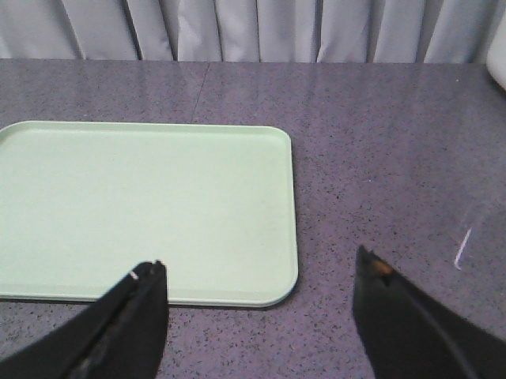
does the gripper need to shift right to line up with the light-green rectangular plastic tray @ x=100, y=197
(Y/N) -> N
Does the TCP fall short of the light-green rectangular plastic tray @ x=100, y=197 after 50 cm along its heading? (Y/N) -> N
